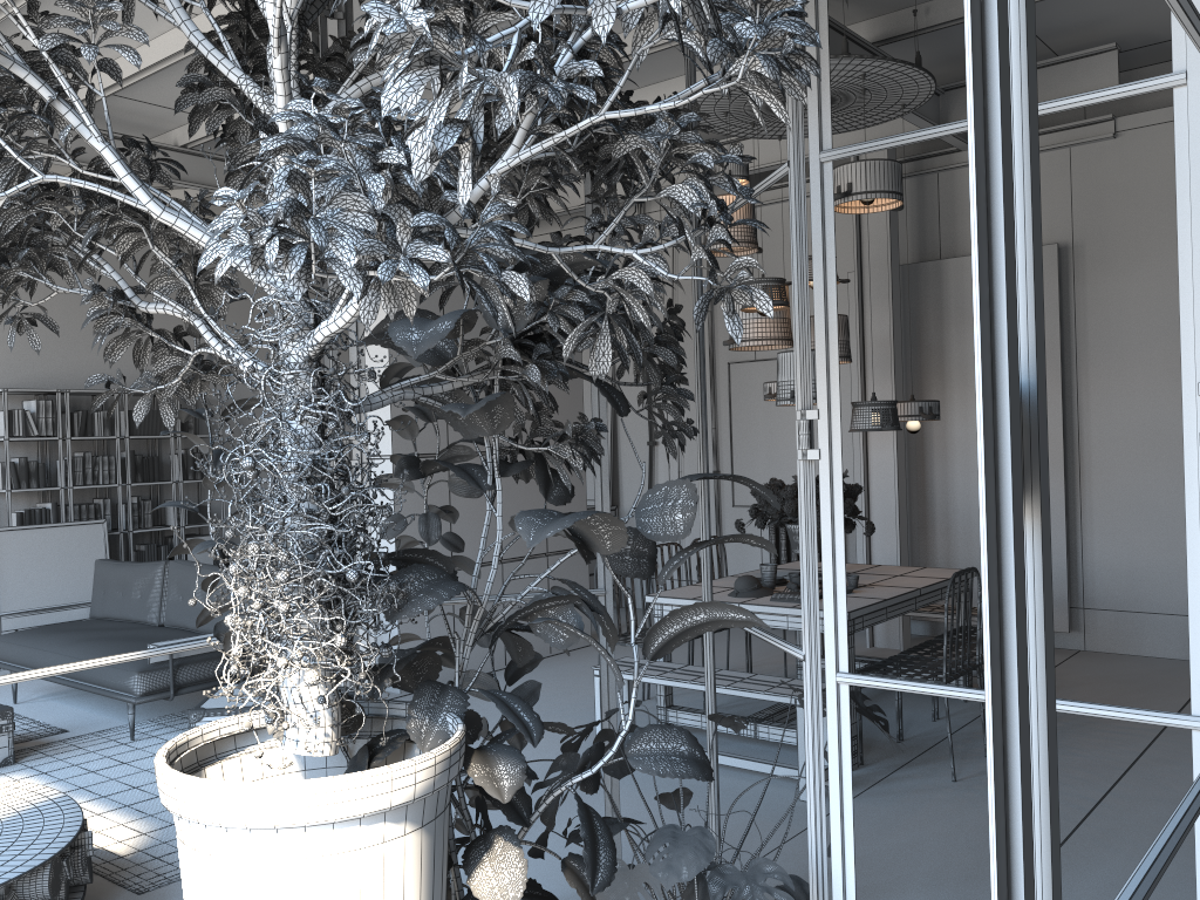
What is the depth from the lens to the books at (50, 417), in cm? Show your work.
Edge pixels: (49, 398), (50, 436)
Physical span across the line of sight ~ 32.8 cm
Apparent span = sqrt((50 - 49)**2 + (436 - 398)**2) = 38 px
Focal length ~ 1040 px
Distance from the camera = focal length * physical span / apparent span = 1040 * 32.8 / 38 = 897.7 cm
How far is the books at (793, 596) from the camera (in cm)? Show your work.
Edge pixels: (772, 594), (822, 598)
Physical span across the line of sight ~ 26.6 cm
Apparent span = sqrt((822 - 772)**2 + (598 - 594)**2) = 50 px
Distance from the camera = focal length * physical span / apparent span = 1040 * 26.6 / 50 = 553.3 cm
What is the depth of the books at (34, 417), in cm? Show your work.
Edge pixels: (33, 399), (43, 436)
Physical span across the line of sight ~ 32.5 cm
Apparent span = sqrt((43 - 33)**2 + (436 - 399)**2) = 38 px
Distance from the camera = focal length * physical span / apparent span = 1040 * 32.5 / 38 = 889.5 cm
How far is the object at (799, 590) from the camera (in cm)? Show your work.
Edge pixels: (782, 587), (821, 593)
Physical span across the line of sight ~ 22.3 cm
Apparent span = sqrt((821 - 782)**2 + (593 - 587)**2) = 39 px
Distance from the camera = focal length * physical span / apparent span = 1040 * 22.3 / 39 = 594.7 cm
